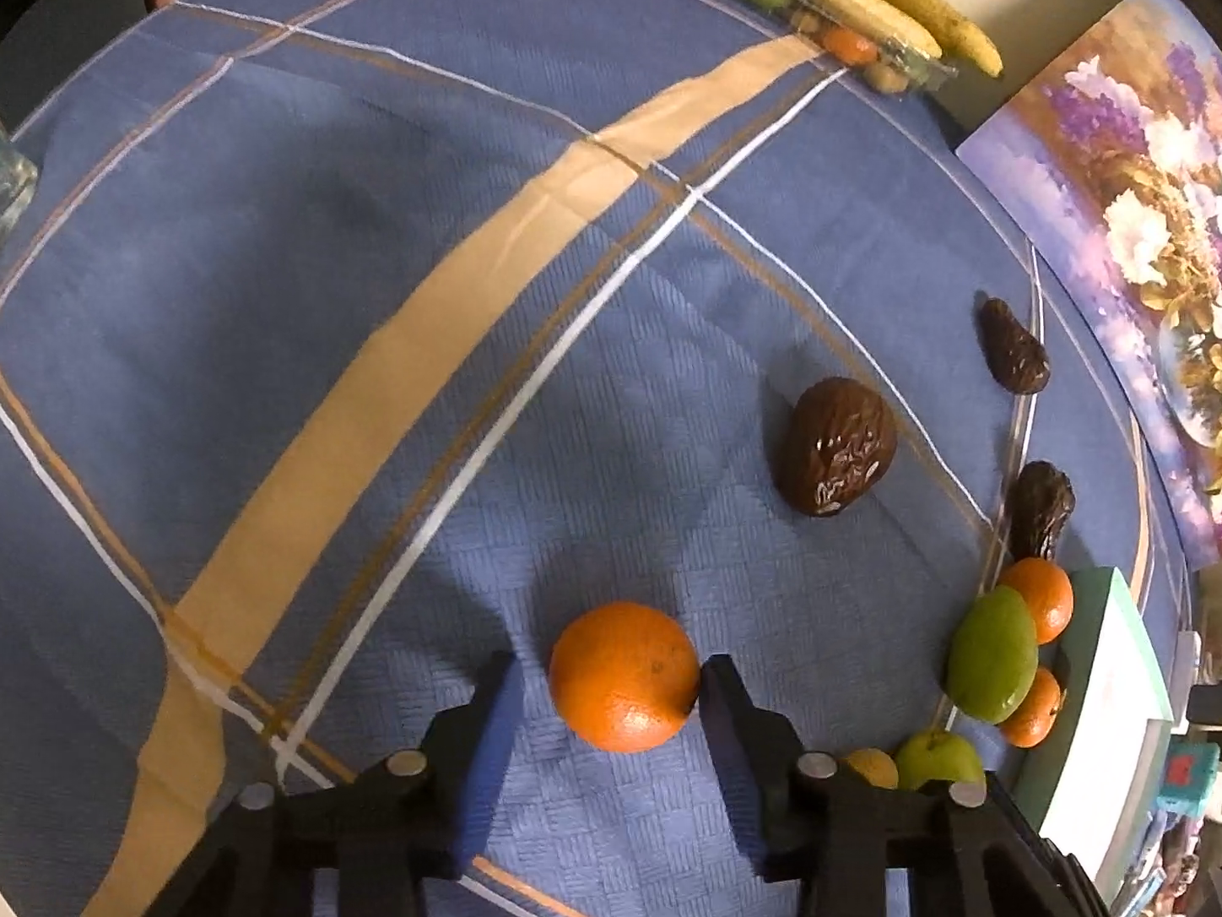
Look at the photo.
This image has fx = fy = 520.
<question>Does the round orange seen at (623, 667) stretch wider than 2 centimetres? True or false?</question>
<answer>true</answer>
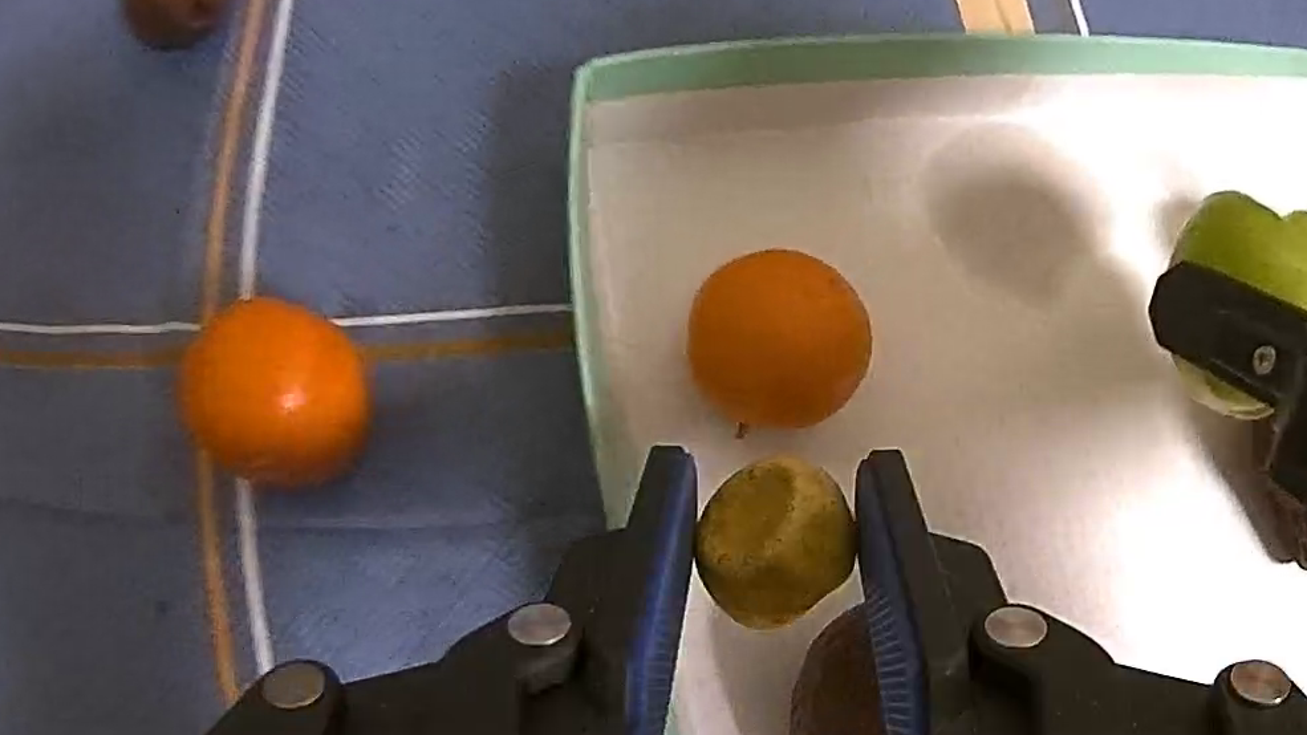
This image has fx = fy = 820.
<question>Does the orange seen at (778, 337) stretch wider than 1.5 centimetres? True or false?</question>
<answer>true</answer>
